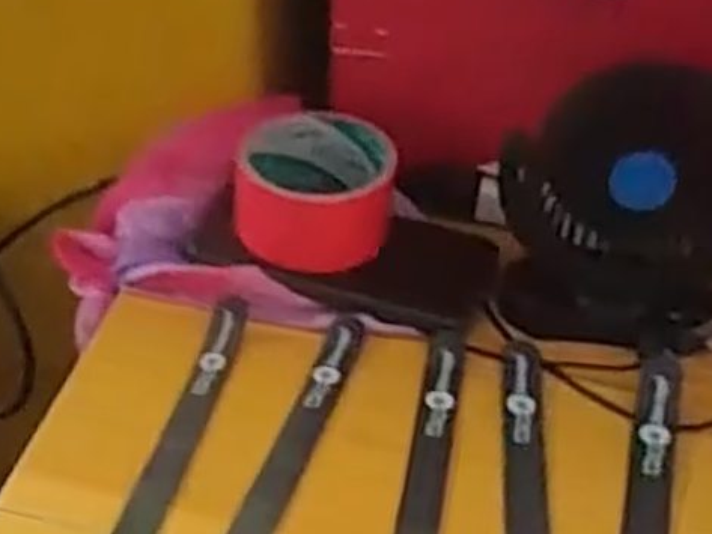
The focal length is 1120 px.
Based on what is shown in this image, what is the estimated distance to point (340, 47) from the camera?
694mm

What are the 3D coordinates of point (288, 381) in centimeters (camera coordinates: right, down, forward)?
(-3.6, 5.9, 57.6)

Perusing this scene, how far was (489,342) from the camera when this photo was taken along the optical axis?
603 millimetres

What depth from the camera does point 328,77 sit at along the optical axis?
0.707 meters

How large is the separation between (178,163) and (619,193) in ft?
0.821

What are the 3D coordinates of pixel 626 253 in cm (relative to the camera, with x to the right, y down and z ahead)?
(13.2, -0.5, 59.7)

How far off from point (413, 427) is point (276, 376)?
0.076m

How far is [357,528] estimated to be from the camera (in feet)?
1.657

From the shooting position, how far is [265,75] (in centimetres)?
71.3

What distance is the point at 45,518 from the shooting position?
0.493 meters

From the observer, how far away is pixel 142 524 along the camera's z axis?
1.635ft

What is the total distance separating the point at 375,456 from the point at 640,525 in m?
0.119

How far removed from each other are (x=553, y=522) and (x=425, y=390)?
3.73 inches

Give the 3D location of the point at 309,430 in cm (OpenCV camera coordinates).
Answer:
(-2.4, 8.1, 55.3)

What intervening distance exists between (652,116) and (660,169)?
1.07 inches

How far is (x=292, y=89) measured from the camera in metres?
0.714

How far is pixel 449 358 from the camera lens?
23.28 inches
